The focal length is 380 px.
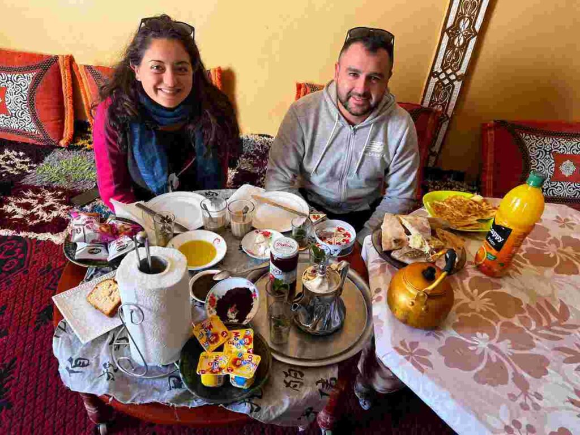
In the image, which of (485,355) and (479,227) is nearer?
(485,355)

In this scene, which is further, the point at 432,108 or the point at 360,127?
the point at 432,108

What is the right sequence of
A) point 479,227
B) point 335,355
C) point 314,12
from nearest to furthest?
point 335,355 → point 479,227 → point 314,12

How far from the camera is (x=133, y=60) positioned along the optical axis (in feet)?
4.84

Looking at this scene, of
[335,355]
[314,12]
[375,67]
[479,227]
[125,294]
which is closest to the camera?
[125,294]

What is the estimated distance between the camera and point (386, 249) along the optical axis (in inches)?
41.6

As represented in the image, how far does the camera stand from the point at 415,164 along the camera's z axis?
1.66 m

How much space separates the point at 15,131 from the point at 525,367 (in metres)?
3.12

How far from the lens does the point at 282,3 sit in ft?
7.15

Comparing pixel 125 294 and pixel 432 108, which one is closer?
pixel 125 294

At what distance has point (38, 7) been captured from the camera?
244cm

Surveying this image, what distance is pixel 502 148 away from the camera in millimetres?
2213

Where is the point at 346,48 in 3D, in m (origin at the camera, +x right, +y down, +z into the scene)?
(0.22, -0.67, 1.51)

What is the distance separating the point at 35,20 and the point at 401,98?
94.8 inches

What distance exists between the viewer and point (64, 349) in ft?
2.90

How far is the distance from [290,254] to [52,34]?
2.58 meters

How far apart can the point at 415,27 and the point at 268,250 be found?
166 cm

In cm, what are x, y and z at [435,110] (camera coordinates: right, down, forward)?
(85, -62, 222)

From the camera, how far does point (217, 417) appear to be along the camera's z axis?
0.82 m

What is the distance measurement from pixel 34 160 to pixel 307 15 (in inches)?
78.2

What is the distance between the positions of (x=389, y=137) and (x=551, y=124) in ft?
4.00

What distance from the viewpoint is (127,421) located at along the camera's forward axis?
1.37 metres

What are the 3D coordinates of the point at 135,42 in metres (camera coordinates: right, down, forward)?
(-0.59, -0.67, 1.46)
